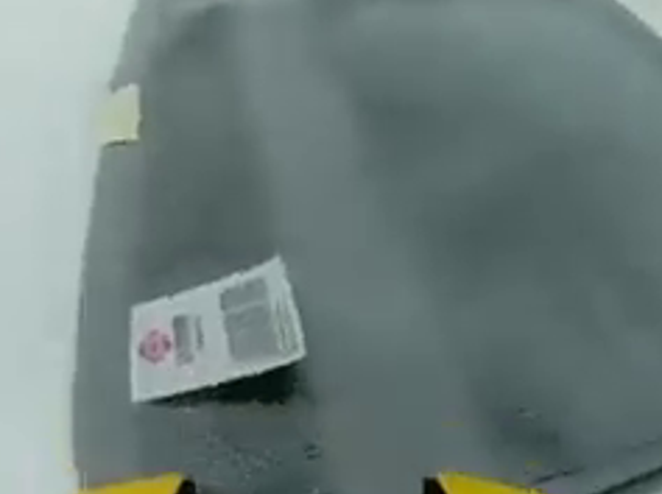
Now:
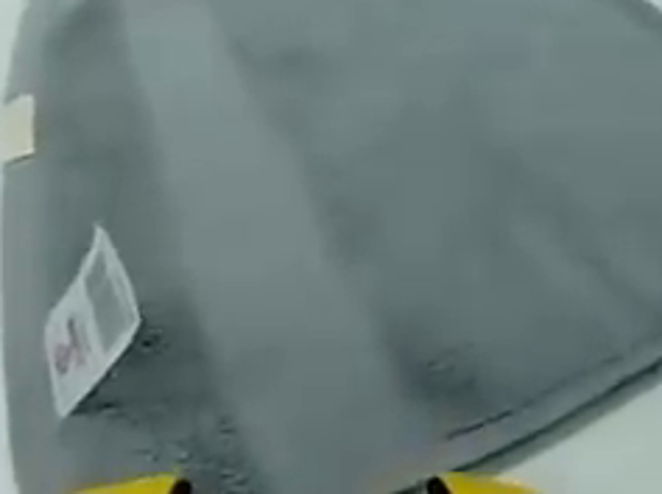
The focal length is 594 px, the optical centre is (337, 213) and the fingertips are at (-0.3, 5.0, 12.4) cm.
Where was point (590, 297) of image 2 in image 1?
[659, 375]
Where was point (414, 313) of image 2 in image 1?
[498, 364]
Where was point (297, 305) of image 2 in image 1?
[393, 339]
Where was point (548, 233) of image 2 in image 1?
[624, 311]
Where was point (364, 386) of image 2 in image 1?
[450, 425]
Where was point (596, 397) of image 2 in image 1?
[661, 467]
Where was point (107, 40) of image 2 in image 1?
[220, 51]
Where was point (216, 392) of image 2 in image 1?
[308, 411]
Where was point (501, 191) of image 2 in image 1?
[585, 265]
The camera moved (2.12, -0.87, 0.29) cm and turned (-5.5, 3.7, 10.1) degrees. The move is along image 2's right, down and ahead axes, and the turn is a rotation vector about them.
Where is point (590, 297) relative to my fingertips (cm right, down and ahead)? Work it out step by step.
Same point in image 1: (659, 375)
Lens distortion: too large to triangulate
Depth ~ 18.3 cm
Right of the camera ~ 8.4 cm
Down from the camera ~ 2.8 cm
Offset = (right, down, depth) - fingertips = (8.4, 2.8, 18.3) - (-0.3, 5.0, 12.4) = (8.7, -2.2, 5.9) cm
Between the fingers? no
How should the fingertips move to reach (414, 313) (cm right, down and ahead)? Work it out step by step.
Same point in image 1: (498, 364)
Lens distortion: too large to triangulate
Depth ~ 17.5 cm
Right of the camera = (x - centre x) * depth / focal length = (414 - 337) * 17.5 / 594 = 2.3 cm
Down from the camera = (y - centre y) * depth / focal length = (313 - 213) * 17.5 / 594 = 2.9 cm
Offset = (right, down, depth) - fingertips = (2.3, 2.9, 17.5) - (-0.3, 5.0, 12.4) = (2.6, -2.1, 5.1) cm
Between the fingers? no
